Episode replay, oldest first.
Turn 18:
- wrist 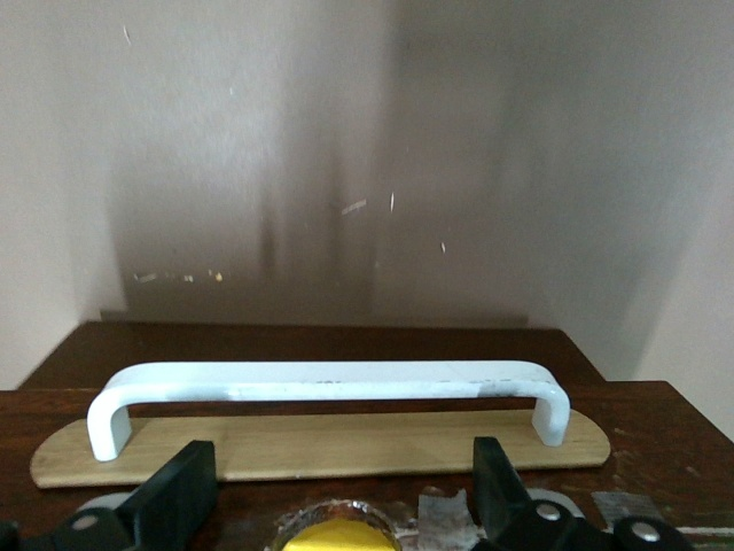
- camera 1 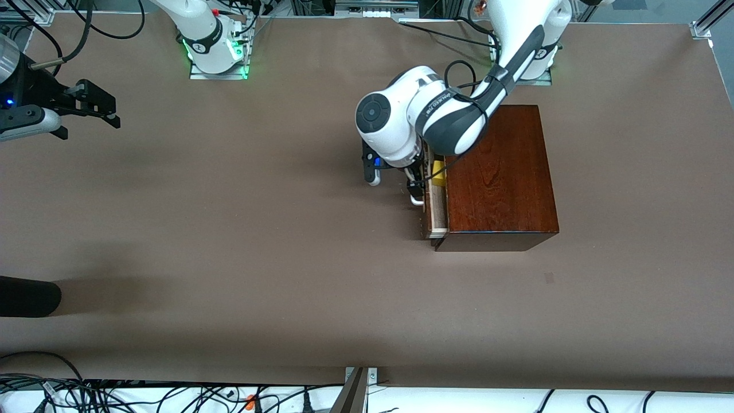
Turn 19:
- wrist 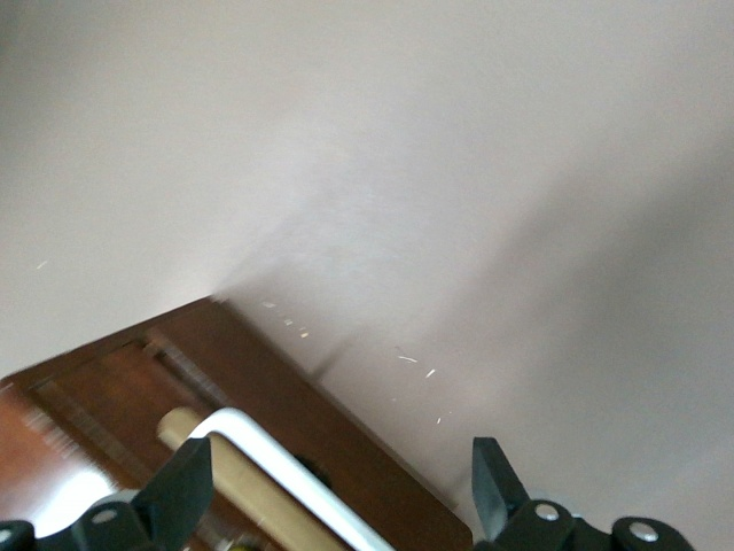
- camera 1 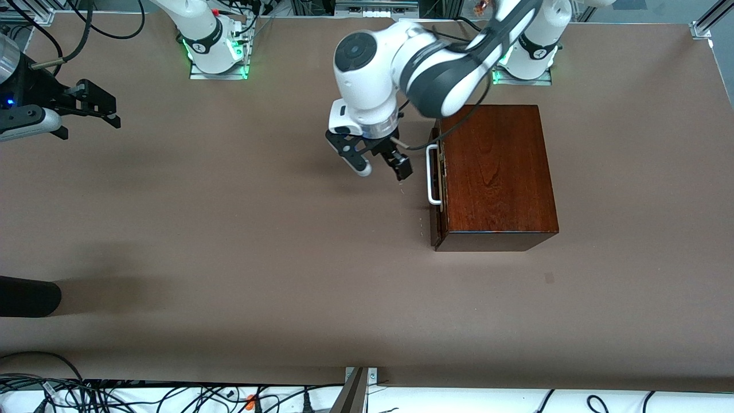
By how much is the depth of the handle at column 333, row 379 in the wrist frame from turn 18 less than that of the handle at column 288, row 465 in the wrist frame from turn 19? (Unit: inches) 4.6 inches
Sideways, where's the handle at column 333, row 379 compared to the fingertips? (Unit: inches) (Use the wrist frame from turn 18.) 0.1 inches left
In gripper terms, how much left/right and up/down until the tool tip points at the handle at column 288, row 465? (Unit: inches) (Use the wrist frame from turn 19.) 1.6 inches left / 2.4 inches down
